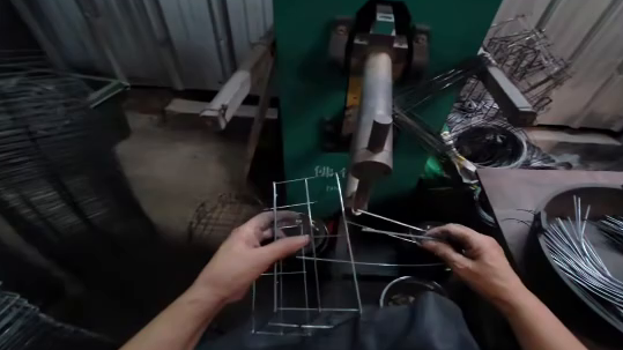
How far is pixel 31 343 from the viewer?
683 millimetres

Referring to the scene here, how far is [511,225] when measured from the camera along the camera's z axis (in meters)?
0.688

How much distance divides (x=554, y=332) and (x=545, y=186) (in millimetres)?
610

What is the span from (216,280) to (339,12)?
0.500m

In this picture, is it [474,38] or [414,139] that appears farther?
[414,139]

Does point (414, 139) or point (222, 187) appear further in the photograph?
point (222, 187)

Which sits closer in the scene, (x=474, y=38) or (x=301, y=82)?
(x=474, y=38)

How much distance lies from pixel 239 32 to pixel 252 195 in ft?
2.417

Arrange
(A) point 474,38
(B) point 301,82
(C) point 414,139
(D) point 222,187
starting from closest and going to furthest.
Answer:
1. (A) point 474,38
2. (B) point 301,82
3. (C) point 414,139
4. (D) point 222,187

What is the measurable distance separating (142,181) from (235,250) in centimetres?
104.7

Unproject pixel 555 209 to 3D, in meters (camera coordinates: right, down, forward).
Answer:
(0.497, 0.094, 0.685)

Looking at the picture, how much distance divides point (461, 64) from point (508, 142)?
668 millimetres

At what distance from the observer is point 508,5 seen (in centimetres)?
100.9

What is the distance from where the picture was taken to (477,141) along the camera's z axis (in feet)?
3.733

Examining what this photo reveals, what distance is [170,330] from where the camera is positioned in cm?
34.7

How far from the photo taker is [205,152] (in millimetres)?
1501

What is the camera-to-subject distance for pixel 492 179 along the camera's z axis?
2.634 feet

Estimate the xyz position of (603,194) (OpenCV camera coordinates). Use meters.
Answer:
(0.601, 0.058, 0.672)

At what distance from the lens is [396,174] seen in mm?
911

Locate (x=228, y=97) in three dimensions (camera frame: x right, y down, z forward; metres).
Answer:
(-0.110, -0.143, 0.515)

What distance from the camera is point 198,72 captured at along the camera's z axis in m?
1.442

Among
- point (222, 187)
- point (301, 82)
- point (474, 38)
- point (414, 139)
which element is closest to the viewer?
point (474, 38)

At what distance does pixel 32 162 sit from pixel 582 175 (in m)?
1.210
